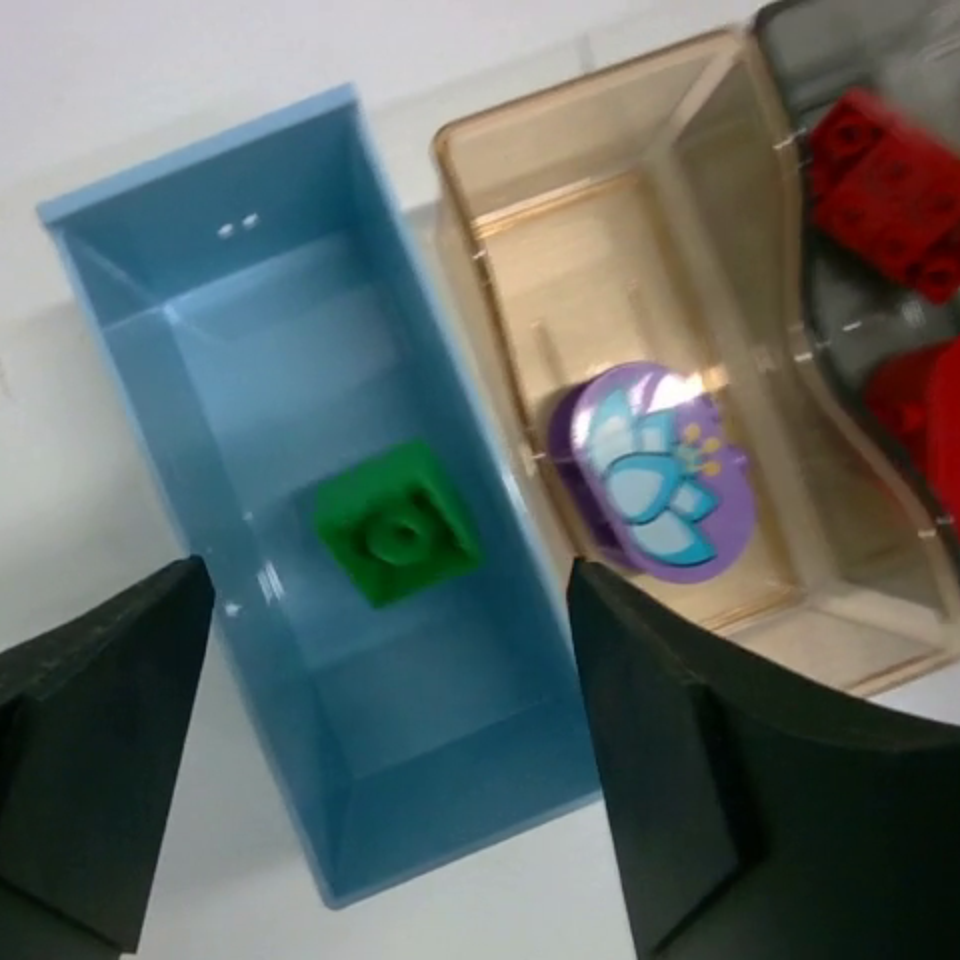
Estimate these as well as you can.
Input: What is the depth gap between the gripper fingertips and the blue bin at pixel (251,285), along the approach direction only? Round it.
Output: 12cm.
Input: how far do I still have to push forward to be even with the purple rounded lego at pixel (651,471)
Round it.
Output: 6cm.
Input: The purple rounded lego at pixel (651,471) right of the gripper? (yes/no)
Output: Yes.
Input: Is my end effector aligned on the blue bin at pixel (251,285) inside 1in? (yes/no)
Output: No.
